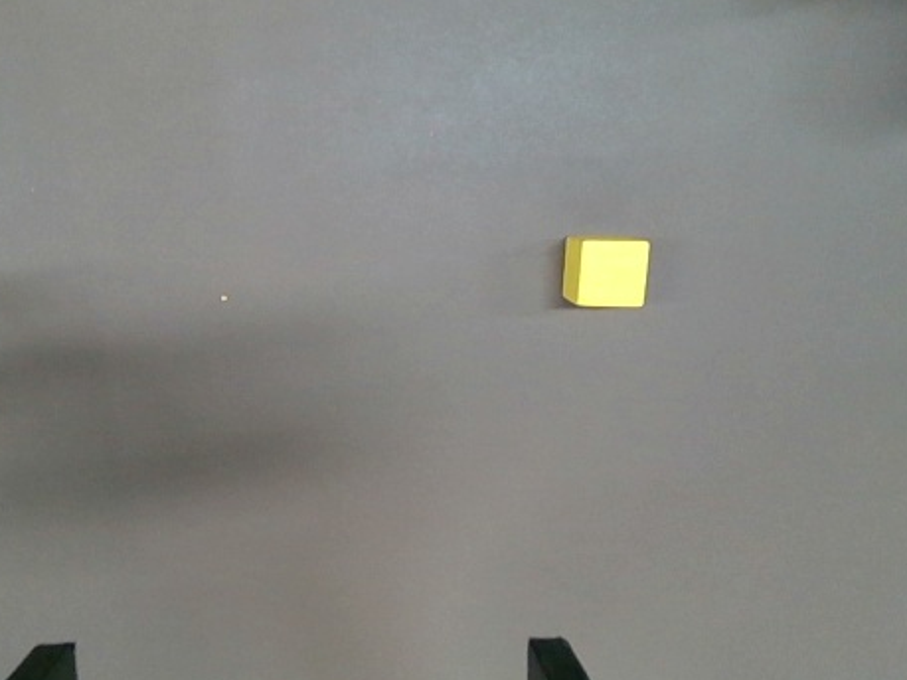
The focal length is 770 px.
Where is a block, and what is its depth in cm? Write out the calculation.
Pixel: (609, 271)
Opposite edges: (561, 271), (648, 274)
Span in pixels = √((648 − 561)² + (274 − 271)²) = 87 px
Physical span ≈ 6.4 cm
Distance from the camera = focal length × physical span ÷ span in pixels = 770 × 6.4 ÷ 87 = 56.6 cm
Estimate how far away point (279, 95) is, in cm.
57.8
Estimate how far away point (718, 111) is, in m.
0.57
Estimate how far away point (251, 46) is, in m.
0.57
